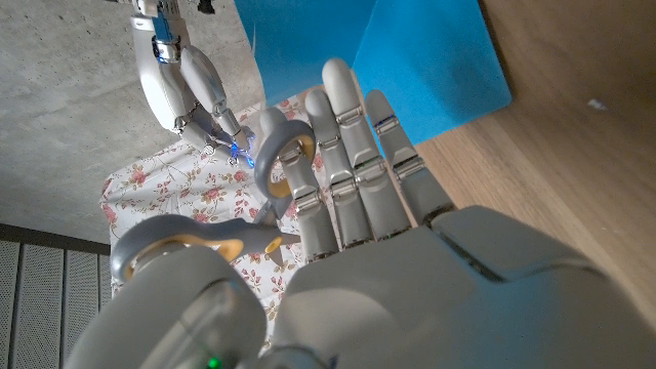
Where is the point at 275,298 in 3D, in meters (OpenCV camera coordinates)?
(-0.155, 0.322, 0.738)

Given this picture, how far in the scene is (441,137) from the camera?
21.7 centimetres

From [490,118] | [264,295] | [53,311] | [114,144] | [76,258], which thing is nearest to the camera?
[490,118]

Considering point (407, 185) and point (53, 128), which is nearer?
point (407, 185)

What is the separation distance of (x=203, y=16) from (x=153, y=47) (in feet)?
2.38

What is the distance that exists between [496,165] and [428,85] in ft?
0.28

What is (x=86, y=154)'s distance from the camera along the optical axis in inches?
40.30

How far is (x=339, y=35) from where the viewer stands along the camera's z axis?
244mm

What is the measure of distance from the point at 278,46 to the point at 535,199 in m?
0.22

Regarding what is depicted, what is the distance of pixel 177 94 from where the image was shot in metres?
0.27

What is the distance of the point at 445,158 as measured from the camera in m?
0.22

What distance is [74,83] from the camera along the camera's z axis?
2.619 feet

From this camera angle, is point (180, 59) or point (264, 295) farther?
point (264, 295)

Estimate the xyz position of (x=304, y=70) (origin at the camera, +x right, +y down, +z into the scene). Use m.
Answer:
(-0.021, -0.126, 0.260)

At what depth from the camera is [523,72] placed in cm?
13.1

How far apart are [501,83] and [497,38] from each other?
2.4 centimetres

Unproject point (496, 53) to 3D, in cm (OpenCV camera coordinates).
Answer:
(10.8, -7.8, 14.2)

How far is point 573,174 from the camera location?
0.414ft

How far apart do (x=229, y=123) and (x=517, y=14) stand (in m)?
0.28

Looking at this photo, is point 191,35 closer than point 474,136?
No

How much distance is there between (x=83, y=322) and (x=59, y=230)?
51.0cm

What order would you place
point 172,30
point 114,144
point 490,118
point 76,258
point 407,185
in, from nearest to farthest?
1. point 407,185
2. point 490,118
3. point 172,30
4. point 114,144
5. point 76,258

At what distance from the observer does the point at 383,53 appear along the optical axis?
0.25 metres
